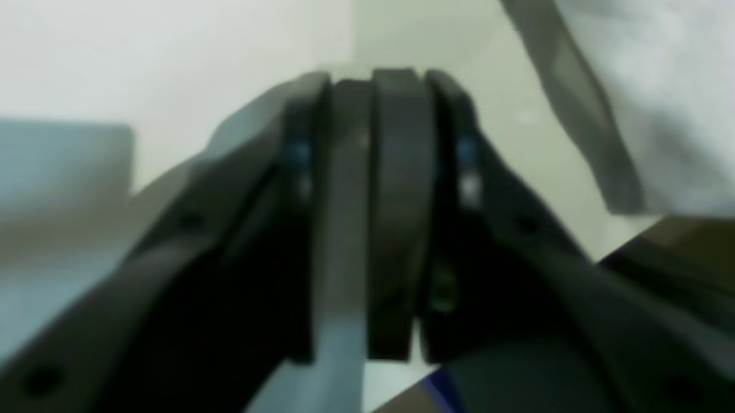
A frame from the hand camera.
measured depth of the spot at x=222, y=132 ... 119 millimetres
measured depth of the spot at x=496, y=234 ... 83 millimetres
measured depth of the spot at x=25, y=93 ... 105 millimetres
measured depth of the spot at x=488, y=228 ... 85 millimetres
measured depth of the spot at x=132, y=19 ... 107 millimetres
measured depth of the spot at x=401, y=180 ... 91 millimetres
